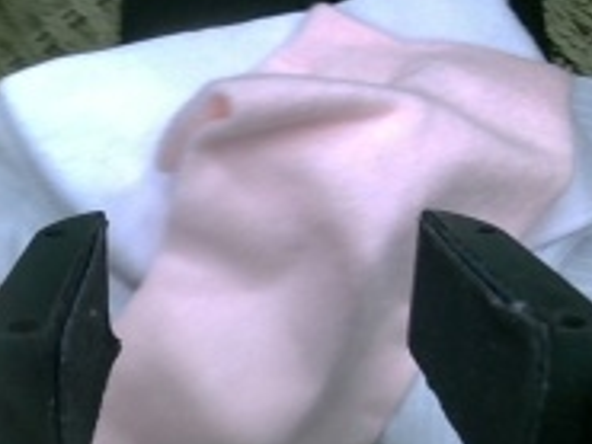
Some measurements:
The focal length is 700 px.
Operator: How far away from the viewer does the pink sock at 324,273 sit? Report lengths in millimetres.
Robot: 141 mm
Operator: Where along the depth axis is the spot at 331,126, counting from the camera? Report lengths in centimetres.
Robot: 13.8 cm
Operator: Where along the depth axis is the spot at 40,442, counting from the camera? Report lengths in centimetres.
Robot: 6.9 cm
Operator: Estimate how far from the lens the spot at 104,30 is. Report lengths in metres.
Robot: 0.204 m
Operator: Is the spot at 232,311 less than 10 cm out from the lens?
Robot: No
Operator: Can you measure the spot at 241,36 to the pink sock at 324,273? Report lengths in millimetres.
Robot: 71 mm
